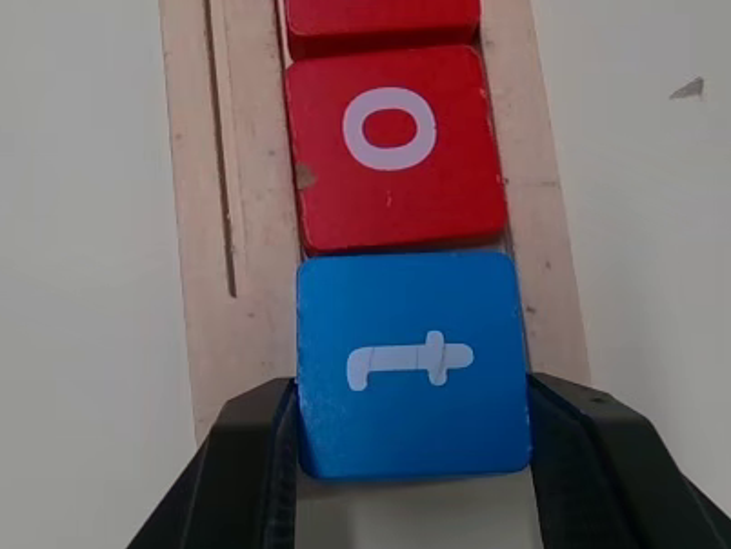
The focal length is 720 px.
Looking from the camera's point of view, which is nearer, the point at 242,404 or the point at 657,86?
the point at 242,404

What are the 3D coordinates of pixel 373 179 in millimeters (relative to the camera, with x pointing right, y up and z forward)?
(1, 14, 107)

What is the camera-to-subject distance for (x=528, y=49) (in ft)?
0.391

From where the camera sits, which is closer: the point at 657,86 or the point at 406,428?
the point at 406,428

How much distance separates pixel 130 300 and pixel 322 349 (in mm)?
41

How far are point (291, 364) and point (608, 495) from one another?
5.1 centimetres

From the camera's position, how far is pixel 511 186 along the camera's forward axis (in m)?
0.114

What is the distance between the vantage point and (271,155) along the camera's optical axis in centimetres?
11.3

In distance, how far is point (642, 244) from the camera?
121mm

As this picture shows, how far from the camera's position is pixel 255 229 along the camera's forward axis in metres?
0.111

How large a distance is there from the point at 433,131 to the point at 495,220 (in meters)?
0.016

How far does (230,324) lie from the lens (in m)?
0.108

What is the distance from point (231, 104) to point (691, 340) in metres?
0.083

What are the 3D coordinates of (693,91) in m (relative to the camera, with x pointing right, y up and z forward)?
(0.056, 0.031, 0.127)

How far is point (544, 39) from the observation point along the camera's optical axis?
0.418 feet

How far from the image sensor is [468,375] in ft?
0.298

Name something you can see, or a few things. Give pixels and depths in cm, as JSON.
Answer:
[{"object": "wooden tray", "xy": [188, 169], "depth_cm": 11.3}]
